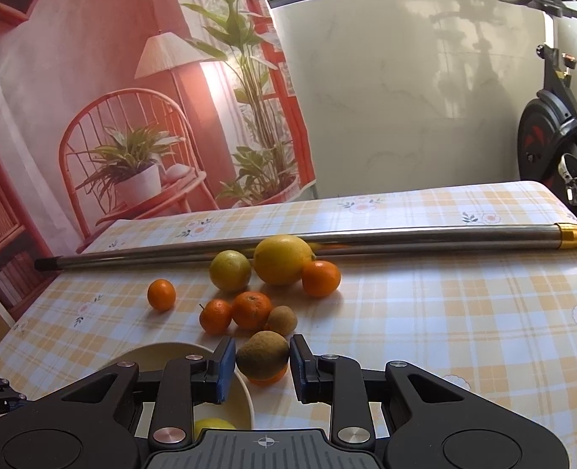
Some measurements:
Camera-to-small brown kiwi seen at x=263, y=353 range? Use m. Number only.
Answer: 0.131
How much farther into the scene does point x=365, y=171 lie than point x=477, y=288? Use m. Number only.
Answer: 1.133
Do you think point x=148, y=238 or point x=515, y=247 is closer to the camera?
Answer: point x=515, y=247
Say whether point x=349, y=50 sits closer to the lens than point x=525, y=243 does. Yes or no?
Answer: no
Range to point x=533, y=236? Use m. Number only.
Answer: 0.270
